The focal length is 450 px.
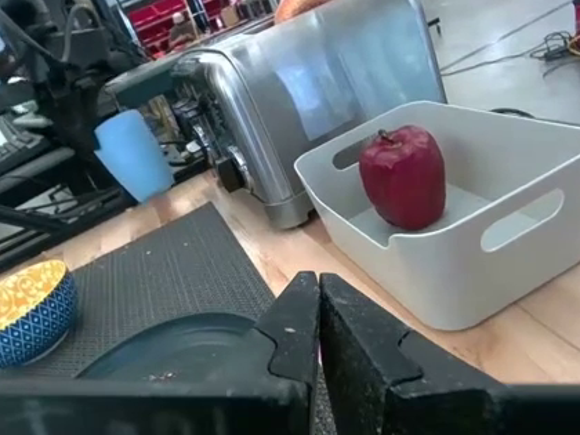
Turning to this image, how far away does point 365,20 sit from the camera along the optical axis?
1.426 feet

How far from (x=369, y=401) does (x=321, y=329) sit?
0.086 ft

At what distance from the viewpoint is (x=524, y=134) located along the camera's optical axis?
1.016 ft

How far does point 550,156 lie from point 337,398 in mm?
276

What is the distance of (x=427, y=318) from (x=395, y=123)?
0.202 metres

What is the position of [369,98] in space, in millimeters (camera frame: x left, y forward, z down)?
(-79, 447, -119)

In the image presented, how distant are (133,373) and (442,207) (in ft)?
0.912

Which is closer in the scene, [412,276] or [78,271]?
[412,276]

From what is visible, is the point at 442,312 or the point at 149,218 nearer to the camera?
the point at 442,312

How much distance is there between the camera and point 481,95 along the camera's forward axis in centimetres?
305.5

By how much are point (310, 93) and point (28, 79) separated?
11.90 inches

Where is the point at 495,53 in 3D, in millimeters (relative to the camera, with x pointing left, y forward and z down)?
(-1646, 3603, -1322)

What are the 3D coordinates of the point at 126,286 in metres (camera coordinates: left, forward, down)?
(0.180, 0.483, 0.076)

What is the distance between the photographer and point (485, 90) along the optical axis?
3123mm

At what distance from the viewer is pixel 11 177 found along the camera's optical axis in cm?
102.2

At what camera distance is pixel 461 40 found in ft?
13.502

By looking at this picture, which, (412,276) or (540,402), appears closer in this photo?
(540,402)

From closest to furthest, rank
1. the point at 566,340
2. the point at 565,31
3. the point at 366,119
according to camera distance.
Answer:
the point at 566,340 < the point at 366,119 < the point at 565,31

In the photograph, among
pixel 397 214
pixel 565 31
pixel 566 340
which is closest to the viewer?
pixel 566 340

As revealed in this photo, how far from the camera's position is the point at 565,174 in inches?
9.67

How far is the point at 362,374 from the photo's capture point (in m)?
0.067

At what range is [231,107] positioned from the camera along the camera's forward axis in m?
0.412

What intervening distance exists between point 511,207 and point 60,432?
24.9 centimetres
